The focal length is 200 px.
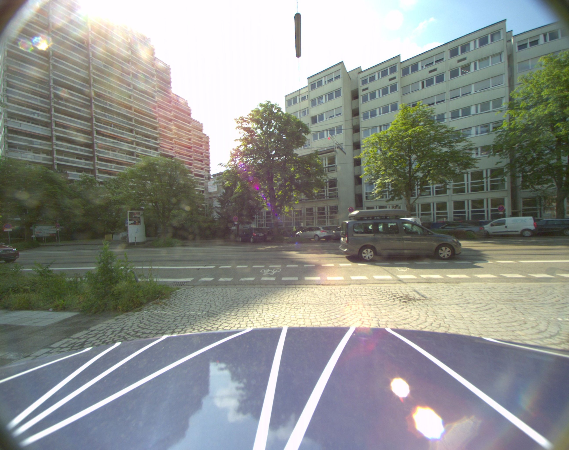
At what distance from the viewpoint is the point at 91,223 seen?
36.3 metres

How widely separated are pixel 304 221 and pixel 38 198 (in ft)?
106

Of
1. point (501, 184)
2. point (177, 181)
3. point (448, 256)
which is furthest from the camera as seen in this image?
point (501, 184)

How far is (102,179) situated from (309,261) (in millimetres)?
54482

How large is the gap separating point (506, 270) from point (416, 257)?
234cm

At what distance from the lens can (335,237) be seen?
759 cm

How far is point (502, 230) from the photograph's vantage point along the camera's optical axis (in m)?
17.2

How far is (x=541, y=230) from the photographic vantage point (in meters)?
15.7

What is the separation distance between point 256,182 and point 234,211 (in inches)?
299

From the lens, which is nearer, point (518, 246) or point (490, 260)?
point (490, 260)

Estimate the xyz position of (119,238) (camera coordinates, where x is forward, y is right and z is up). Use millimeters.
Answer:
(31232, -25935, -1819)

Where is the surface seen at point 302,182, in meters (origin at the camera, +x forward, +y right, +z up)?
(19.94, 1.66, 4.48)

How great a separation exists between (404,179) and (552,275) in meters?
13.0

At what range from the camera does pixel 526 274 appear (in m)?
5.73

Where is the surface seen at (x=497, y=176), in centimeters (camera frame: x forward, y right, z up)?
(2754, 2927, 701)

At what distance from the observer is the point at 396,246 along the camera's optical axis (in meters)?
7.31

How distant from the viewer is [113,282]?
13.9ft

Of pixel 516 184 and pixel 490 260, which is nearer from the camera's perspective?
pixel 490 260

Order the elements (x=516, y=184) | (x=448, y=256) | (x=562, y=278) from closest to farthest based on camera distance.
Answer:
(x=562, y=278) < (x=448, y=256) < (x=516, y=184)

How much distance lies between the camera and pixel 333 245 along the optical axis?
7575mm

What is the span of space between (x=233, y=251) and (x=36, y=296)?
9.73 meters

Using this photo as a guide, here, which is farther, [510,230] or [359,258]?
[510,230]

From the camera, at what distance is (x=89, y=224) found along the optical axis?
37.5 metres
